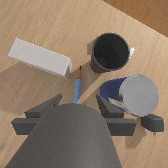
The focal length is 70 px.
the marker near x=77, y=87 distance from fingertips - 2.6 inches
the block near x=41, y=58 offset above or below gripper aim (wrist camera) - up 2.7 inches
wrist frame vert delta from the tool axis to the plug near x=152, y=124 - down 4.0 inches
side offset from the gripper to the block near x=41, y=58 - left 3.2 inches
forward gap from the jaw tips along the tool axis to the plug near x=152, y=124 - 1.0 inches
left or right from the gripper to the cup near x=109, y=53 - right
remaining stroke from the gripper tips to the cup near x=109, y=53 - 3.7 inches
